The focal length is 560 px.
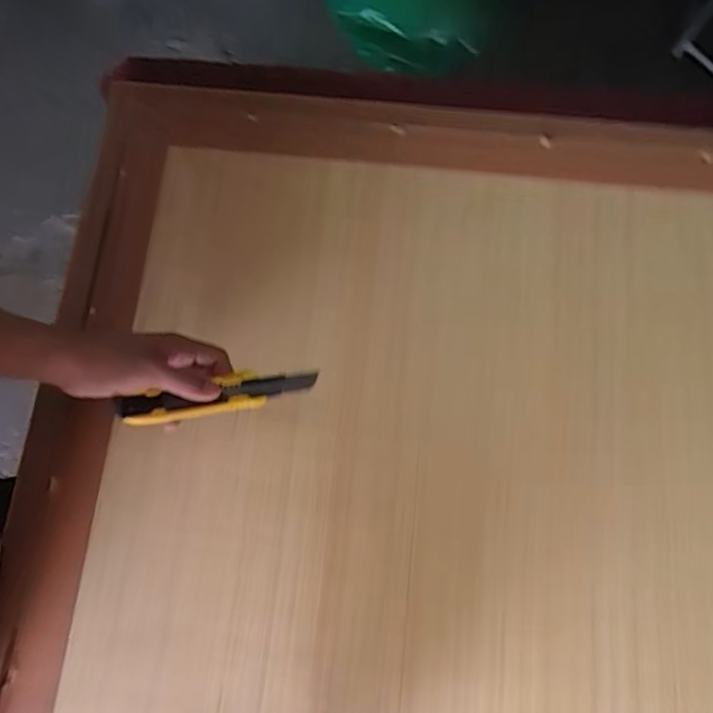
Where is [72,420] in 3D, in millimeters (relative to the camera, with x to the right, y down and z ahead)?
(-273, 61, 540)

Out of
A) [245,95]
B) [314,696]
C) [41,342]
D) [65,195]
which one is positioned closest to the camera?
[41,342]

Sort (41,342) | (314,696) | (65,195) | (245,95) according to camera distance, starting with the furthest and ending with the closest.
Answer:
(65,195) > (245,95) > (314,696) > (41,342)

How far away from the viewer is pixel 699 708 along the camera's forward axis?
498mm

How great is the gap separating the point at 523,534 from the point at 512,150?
411 millimetres

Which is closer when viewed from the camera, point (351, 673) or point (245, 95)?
point (351, 673)

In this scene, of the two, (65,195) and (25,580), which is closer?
(25,580)

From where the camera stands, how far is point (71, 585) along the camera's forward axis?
21.36 inches

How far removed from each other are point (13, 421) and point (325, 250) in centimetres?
106.0

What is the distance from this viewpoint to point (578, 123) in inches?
24.83

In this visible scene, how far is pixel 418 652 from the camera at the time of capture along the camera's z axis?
20.38 inches

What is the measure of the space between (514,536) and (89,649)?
39.9cm

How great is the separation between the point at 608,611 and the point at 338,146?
553 millimetres

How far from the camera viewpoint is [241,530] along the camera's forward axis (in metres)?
0.527

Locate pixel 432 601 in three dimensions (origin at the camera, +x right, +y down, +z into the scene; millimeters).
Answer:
(72, 232, 532)

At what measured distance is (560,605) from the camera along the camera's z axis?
536mm

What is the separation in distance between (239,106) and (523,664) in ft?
2.081

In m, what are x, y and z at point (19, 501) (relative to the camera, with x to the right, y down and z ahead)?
(-0.322, 0.138, 0.536)

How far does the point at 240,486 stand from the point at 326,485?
0.081 metres

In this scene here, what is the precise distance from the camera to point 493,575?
54.0 cm

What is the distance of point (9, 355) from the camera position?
43.0cm

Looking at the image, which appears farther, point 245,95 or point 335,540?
point 245,95

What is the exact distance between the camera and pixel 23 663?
1.680 feet
